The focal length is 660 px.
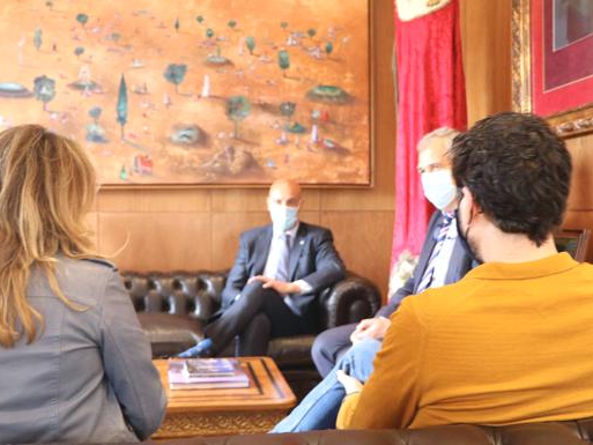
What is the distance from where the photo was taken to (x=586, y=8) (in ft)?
9.95

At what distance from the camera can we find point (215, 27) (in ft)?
15.7

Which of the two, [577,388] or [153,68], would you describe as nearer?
[577,388]

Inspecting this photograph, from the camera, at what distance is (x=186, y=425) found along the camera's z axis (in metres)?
2.54

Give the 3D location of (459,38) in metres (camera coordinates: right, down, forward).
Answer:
(1.00, -1.12, 4.03)

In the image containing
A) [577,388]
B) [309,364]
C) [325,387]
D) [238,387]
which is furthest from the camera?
[309,364]

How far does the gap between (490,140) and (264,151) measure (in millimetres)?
3730

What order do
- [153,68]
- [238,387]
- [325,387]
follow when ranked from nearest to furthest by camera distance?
[325,387] < [238,387] < [153,68]

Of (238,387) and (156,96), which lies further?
(156,96)

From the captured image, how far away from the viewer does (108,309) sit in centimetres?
131

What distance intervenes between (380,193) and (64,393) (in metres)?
4.00

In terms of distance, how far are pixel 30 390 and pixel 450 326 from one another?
0.79 m

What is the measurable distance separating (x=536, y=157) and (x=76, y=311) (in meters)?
0.91

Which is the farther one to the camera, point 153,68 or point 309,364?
point 153,68

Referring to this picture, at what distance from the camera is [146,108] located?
4.76 m

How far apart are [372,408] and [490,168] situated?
19.5 inches

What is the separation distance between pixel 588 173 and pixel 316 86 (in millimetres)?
2362

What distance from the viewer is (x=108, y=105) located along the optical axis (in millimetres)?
4725

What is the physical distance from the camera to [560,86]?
10.8 feet

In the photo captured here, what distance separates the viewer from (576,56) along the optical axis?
10.3ft

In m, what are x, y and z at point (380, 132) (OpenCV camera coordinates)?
(0.65, -0.69, 5.04)

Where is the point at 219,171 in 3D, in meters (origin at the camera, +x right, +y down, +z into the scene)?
(-0.57, -0.37, 4.84)

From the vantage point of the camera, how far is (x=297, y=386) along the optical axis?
3.94 m
